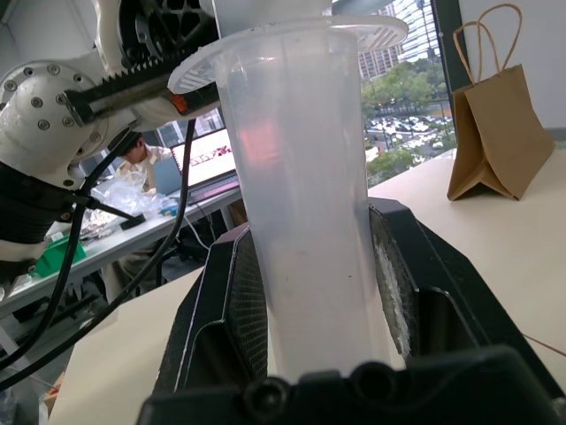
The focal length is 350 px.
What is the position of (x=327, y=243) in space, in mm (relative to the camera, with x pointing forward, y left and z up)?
(87, -12, -8)

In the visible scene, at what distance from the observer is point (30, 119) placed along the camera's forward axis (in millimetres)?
183

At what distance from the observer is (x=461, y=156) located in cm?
48.2

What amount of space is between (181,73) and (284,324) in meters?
0.072

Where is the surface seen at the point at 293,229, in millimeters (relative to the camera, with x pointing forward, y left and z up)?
(86, -4, -4)

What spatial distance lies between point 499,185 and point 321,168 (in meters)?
0.473

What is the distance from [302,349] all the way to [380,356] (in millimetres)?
24

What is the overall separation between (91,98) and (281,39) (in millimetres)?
77

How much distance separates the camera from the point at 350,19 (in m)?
0.077

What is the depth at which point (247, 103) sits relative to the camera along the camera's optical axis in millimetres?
82

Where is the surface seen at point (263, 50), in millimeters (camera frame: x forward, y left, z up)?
(77, 3, 36)

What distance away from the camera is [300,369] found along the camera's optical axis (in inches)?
3.96

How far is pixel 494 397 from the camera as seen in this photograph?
4.9 cm

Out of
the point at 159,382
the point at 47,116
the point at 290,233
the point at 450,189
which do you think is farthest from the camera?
the point at 450,189

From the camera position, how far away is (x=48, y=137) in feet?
0.626

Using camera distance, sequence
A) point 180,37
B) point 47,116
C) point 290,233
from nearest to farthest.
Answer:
point 290,233
point 180,37
point 47,116

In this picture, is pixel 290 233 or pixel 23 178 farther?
pixel 23 178

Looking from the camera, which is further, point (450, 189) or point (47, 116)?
point (450, 189)

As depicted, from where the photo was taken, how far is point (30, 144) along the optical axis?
189mm

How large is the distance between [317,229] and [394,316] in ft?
0.087

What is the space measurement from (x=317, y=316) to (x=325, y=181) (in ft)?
0.119

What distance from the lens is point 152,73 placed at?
126 millimetres

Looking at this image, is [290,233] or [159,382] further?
[290,233]
